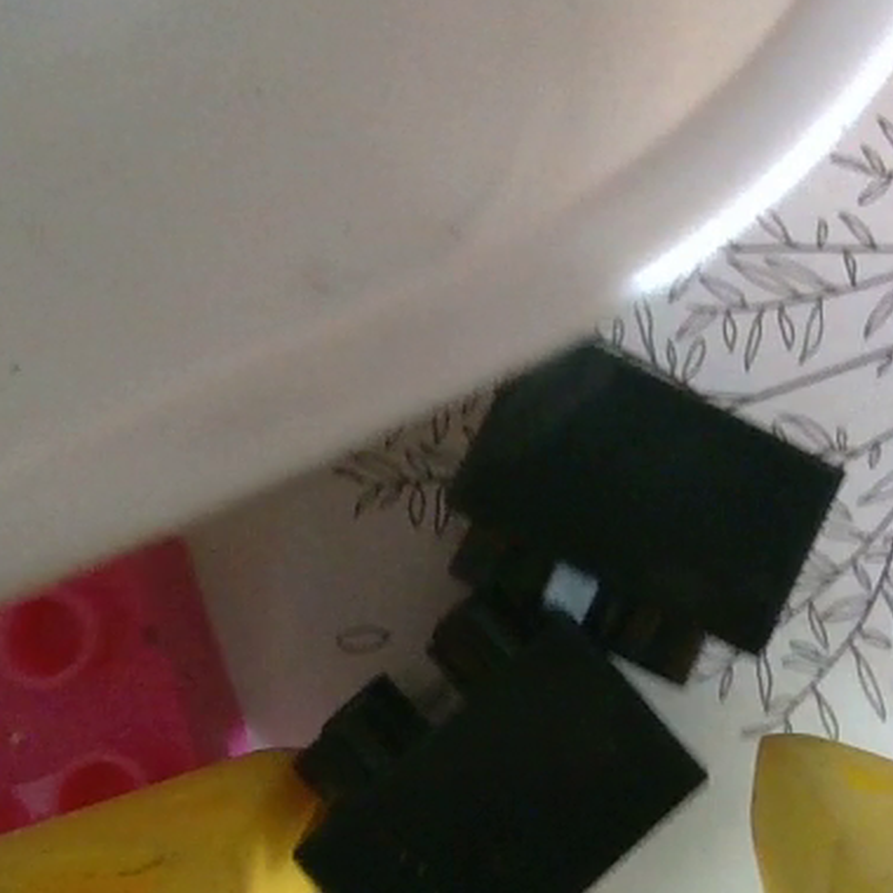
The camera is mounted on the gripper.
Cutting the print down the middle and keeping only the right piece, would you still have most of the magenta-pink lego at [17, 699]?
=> no
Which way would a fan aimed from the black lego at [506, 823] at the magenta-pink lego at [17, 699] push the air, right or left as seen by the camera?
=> left
